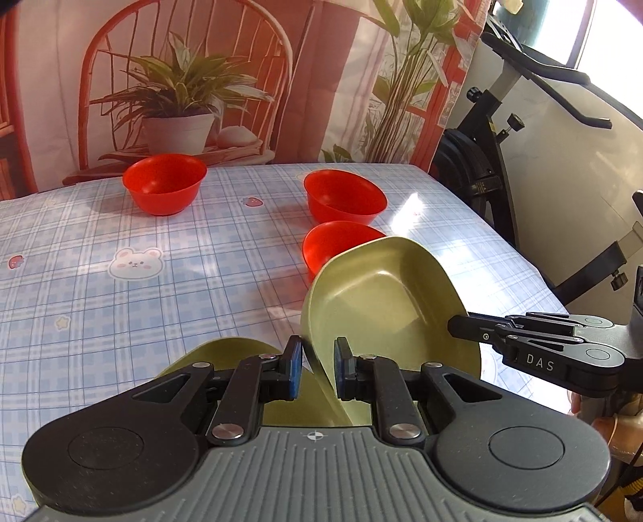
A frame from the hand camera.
The spot at pixel [119, 153] sits 45.8 centimeters from the camera.
The spot at pixel [95, 360] sits 20.7 centimeters from the camera.
The spot at pixel [294, 215] sits 41.8 centimeters from the camera.
The spot at pixel [248, 185] sits 45.2 centimeters from the camera.
The spot at pixel [402, 339] sits 20.9 centimeters from the camera.
The spot at pixel [518, 96] sits 80.4 centimeters from the camera.
The spot at pixel [414, 352] is at a depth of 20.8 centimeters.
The Euclidean distance from the spot at pixel [95, 360] to the spot at pixel [402, 339] measures 26.2 centimeters.
